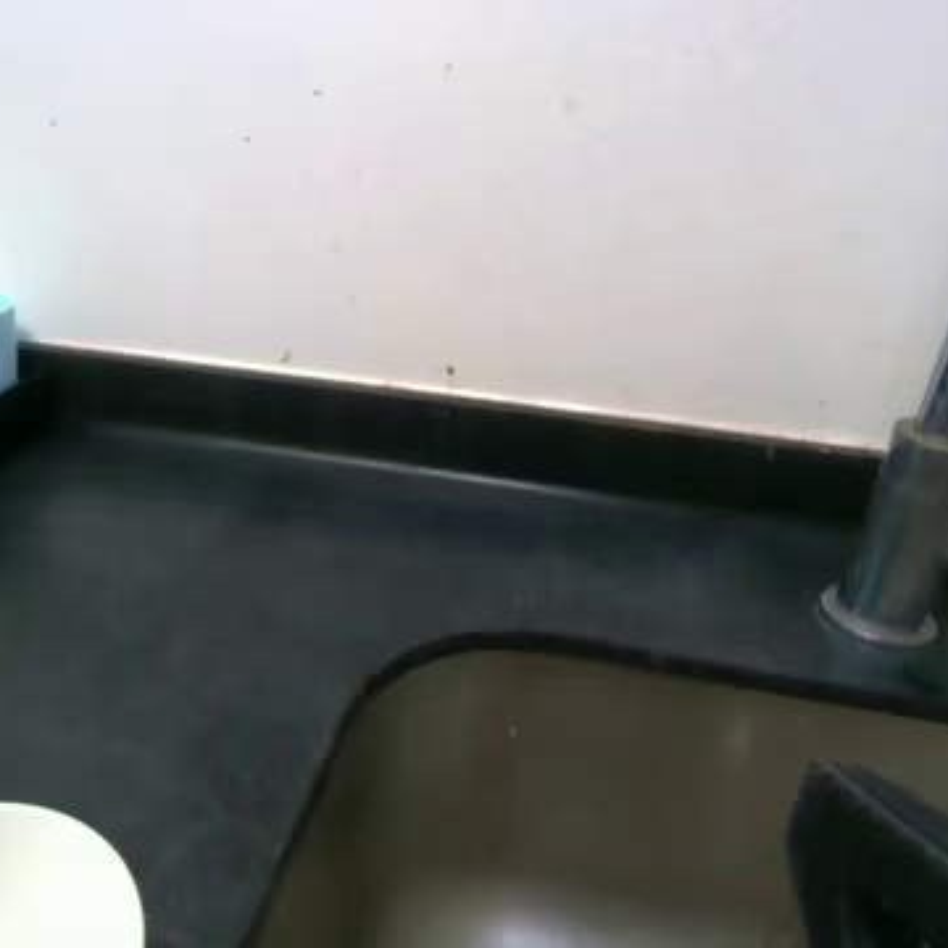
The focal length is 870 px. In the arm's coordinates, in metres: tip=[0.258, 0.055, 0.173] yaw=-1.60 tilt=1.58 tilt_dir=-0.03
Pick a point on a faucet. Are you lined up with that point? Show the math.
Faucet: pixel (941, 522)
Going straight down, the gripper lands: below the picture
Gap right in the picture ≈ 0.231 m
Gap up in the picture ≈ 0.235 m
Picture right, in the arm's axes = (cos(yaw), sin(yaw)) = (cos(-1.60), sin(-1.60)) = (-0.029, -1.000)
Picture up, in the arm's axes = (-sin(yaw), cos(yaw)) = (1.000, -0.029)
Move = gap right * picture right + gap up * picture up = 0.231 * (-0.029, -1.000) + 0.235 * (1.000, -0.029) = (0.228, -0.238) m
Target = tip + move = (0.258, 0.055) + (0.228, -0.238) = (0.486, -0.183) m
Length of the move = sqrt(0.228^2 + (-0.238)^2) = 0.330 m
Lined up (within 0.02 m)? 0.330 >= 0.02, so no
